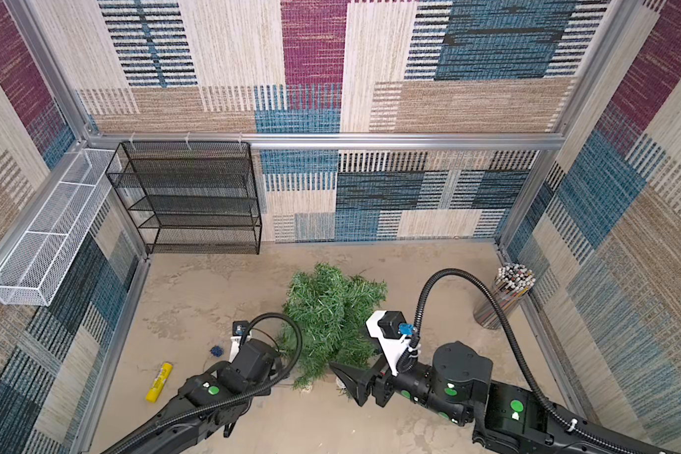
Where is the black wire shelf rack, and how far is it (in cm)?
(180, 197), 113.1 cm
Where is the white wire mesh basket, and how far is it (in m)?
(30, 276), 0.709 m
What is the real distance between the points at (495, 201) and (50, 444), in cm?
133.3
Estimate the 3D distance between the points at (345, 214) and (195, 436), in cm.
84.4
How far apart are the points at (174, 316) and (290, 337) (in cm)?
50.3
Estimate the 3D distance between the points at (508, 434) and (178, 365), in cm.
77.2
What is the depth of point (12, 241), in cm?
69.8
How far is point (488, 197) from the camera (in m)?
1.146
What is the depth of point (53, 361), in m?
0.830
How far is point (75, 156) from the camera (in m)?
0.893
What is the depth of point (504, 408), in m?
0.490
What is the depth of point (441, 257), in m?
1.203
